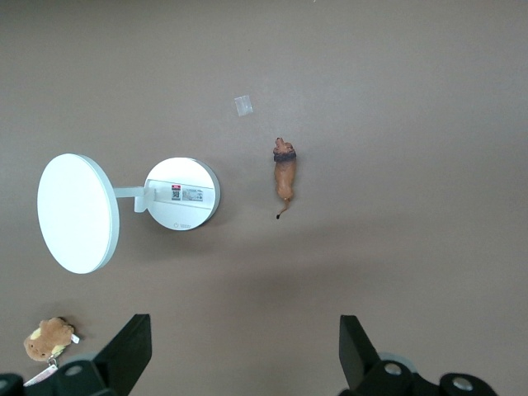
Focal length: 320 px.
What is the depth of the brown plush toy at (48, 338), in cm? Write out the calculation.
True size ~ 5.9 cm
Edge pixels: (39, 327), (60, 352)
Size in pixels = sqrt((60 - 39)**2 + (352 - 327)**2) = 33 px
Distance = focal length * true size / size in pixels = 320 * 5.9 / 33 = 57.2 cm
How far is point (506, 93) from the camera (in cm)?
49.1
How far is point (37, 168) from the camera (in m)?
0.562
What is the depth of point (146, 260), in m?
0.565
